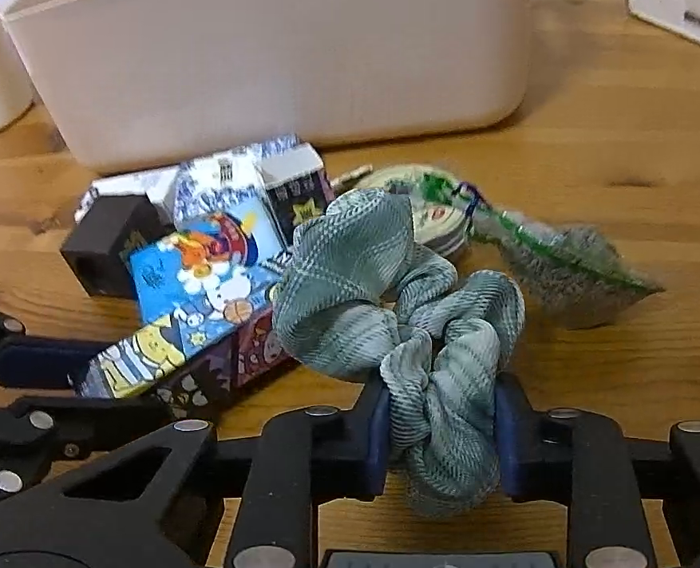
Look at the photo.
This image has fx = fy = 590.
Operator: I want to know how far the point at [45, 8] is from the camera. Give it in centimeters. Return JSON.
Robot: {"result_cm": 24.7}
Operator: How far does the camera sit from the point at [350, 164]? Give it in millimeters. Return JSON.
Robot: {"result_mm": 304}
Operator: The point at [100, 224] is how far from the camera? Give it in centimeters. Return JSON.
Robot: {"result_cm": 25.9}
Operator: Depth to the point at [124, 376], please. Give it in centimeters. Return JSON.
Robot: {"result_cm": 18.8}
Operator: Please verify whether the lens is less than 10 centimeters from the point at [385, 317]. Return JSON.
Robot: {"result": false}
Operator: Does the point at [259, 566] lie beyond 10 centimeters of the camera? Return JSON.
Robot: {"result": false}
